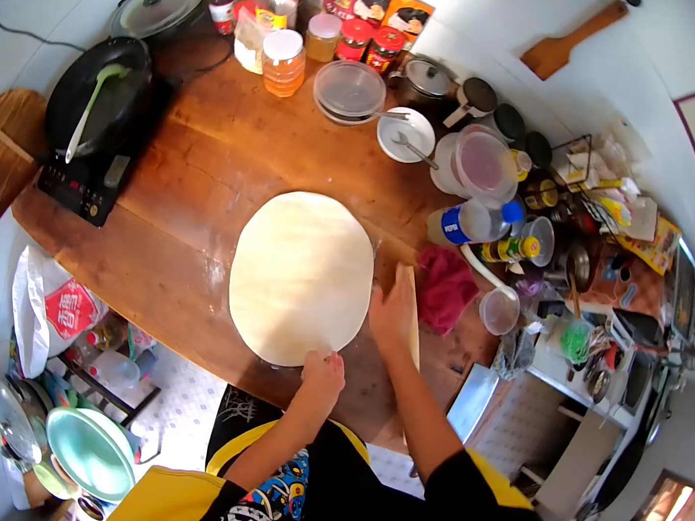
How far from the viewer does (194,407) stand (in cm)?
114.2

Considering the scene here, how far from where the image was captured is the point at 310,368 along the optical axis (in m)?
0.475

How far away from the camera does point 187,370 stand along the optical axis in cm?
114.8

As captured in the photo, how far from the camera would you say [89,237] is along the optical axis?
0.494 meters

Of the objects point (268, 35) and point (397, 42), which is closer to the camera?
point (268, 35)

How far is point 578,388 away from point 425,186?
869 millimetres

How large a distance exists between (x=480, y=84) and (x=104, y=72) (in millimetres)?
844

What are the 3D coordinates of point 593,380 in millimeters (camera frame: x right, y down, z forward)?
(904, 421, 751)

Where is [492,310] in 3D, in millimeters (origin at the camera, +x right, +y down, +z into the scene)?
(364, 122, 686)

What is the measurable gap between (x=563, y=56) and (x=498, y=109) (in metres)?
0.207

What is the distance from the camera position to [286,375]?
576 millimetres

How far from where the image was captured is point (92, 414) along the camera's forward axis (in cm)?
55.9

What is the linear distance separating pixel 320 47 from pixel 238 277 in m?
0.549

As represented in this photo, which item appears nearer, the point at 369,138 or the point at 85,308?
the point at 369,138

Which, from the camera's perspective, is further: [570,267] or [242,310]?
[570,267]

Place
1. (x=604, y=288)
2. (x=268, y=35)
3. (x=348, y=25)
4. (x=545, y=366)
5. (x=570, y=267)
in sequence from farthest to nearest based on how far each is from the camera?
(x=545, y=366), (x=570, y=267), (x=604, y=288), (x=348, y=25), (x=268, y=35)

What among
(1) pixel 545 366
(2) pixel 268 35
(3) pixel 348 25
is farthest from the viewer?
(1) pixel 545 366

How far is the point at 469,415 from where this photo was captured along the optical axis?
2.173ft

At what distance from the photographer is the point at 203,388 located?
116.3 centimetres

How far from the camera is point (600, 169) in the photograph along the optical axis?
17.39 inches

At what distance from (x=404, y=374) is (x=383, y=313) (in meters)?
0.118

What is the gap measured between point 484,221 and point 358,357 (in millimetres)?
371

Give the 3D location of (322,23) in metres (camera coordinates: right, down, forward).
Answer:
(-0.051, -0.545, 0.528)
